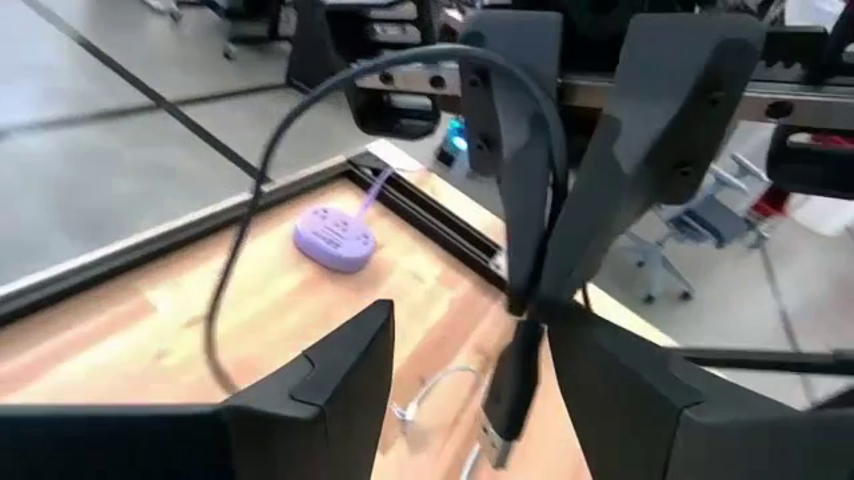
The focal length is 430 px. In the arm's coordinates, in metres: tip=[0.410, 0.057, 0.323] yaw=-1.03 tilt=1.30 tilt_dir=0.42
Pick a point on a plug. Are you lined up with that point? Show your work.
Plug: at (514, 379)
Going straight down, the gripper lands at: (469, 318)
Gap right in the image ≈ 0.018 m
Gap up in the image ≈ -0.005 m
Image right, in the arm's axes = (cos(yaw), sin(yaw)) = (cos(-1.03), sin(-1.03)) = (0.515, -0.857)
Image up, in the arm's axes = (-sin(yaw), cos(yaw)) = (0.857, 0.515)
Move = gap right · image right + gap up · image up = 0.018 · (0.515, -0.857) + (-0.005) · (0.857, 0.515) = (0.005, -0.018) m
New position = tip + move = (0.410, 0.057) + (0.005, -0.018) = (0.415, 0.039) m
Length of the move = √(0.005² + (-0.018)²) = 0.019 m
Lined up (within 0.02 m)? 0.019 < 0.02, so yes
